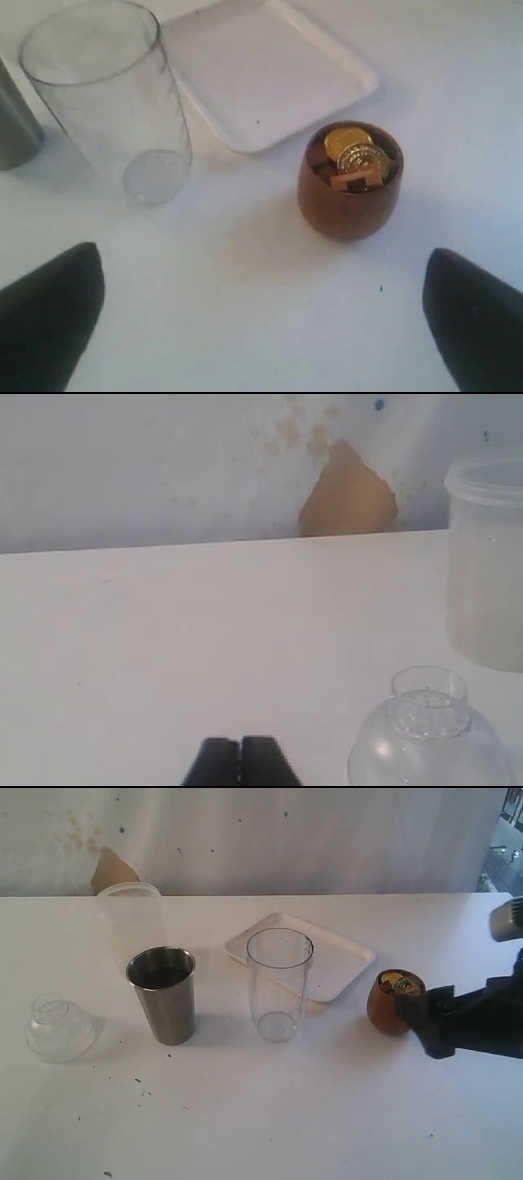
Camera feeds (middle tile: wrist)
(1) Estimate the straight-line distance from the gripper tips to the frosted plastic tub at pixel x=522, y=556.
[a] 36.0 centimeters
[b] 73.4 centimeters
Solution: a
